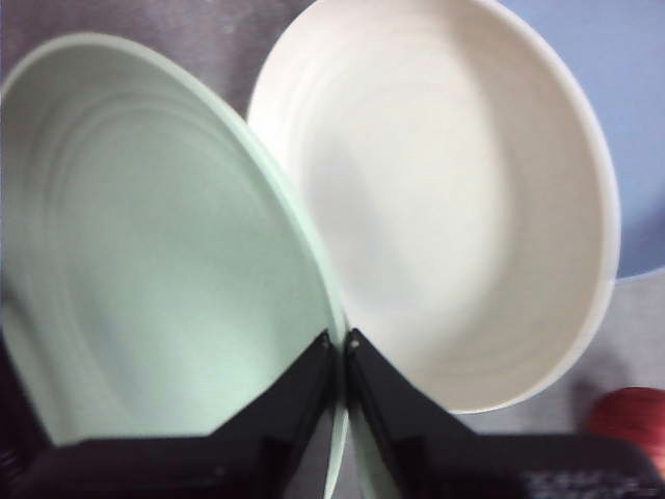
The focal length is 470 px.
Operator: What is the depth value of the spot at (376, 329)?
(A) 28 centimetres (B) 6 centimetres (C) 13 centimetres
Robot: A
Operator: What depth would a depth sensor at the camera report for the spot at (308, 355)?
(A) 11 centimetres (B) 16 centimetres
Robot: A
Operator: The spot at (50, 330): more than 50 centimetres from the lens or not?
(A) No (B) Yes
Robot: A
